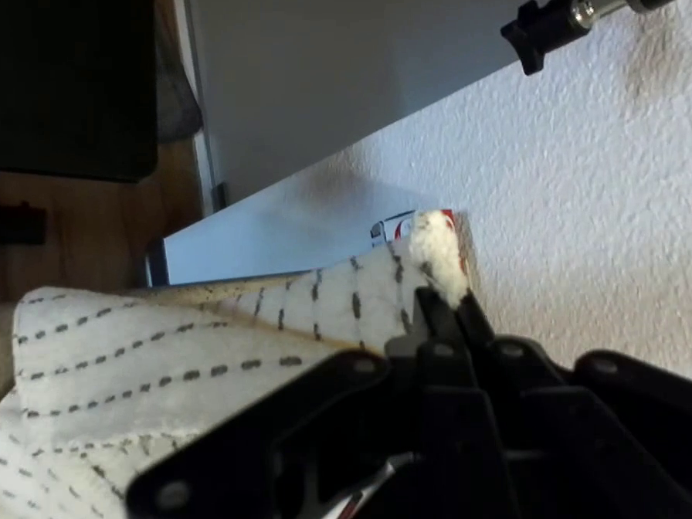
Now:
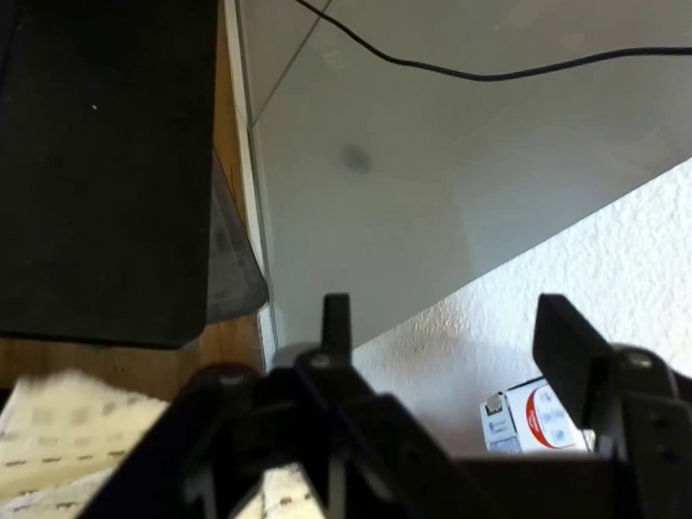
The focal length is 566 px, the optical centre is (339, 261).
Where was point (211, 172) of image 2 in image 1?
[153, 30]
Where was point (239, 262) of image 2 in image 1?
[172, 86]
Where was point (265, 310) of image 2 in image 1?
[199, 136]
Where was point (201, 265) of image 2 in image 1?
[151, 115]
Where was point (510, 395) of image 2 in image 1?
[386, 223]
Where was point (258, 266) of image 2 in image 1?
[191, 90]
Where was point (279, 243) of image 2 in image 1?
[212, 70]
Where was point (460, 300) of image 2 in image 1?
[364, 147]
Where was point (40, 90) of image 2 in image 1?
out of view
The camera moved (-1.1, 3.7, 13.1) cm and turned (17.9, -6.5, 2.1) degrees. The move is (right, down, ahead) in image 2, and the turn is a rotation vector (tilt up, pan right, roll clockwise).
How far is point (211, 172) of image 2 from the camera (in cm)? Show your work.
Match in image 1: (153, 30)
Lens distortion: small
With the camera's turn undone = (153, 30) rotated by (-17.9, 6.5, -2.1) degrees = (228, 227)
Shift in y = 227 - 172 = 55 px
Pixels from centre = 227 - 261 = -34 px
Depth = (focal length · move down - pixels from centre · move ahead) / shift = (566 · 3.7 - (-34) · 13.1) / 55 = (2094.2 - (-445.4)) / 55 = 2539.6 / 55 = 46.2 cm
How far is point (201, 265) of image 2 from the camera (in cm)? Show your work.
Match in image 1: (151, 115)
Lens distortion: small
With the camera's turn undone = (151, 115) rotated by (-17.9, 6.5, -2.1) degrees = (223, 302)
Shift in y = 302 - 265 = 37 px
Pixels from centre = 302 - 261 = 41 px
Depth = (focal length · move down - pixels from centre · move ahead) / shift = (566 · 3.7 - 41 · 13.1) / 37 = (2094.2 - 537.1) / 37 = 1557.1 / 37 = 42.1 cm
